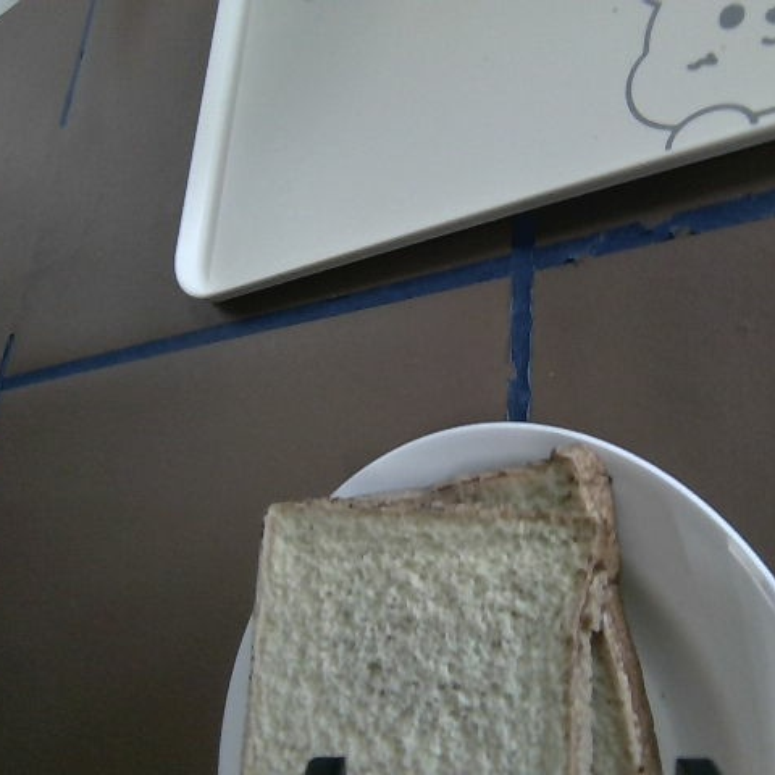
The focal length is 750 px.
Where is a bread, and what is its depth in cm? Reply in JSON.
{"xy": [439, 628], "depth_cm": 19.9}
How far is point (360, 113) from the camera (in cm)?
37.5
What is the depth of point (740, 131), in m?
0.245
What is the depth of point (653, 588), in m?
0.208
